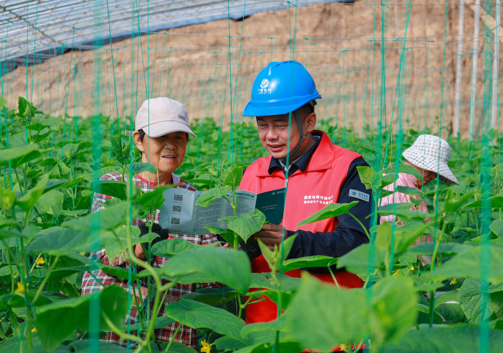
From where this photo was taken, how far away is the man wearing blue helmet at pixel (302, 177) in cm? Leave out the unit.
212

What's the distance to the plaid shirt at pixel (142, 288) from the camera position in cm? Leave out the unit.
196

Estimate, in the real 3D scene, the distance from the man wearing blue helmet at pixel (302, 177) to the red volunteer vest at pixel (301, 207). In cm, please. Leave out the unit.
11

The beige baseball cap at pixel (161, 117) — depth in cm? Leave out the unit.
214

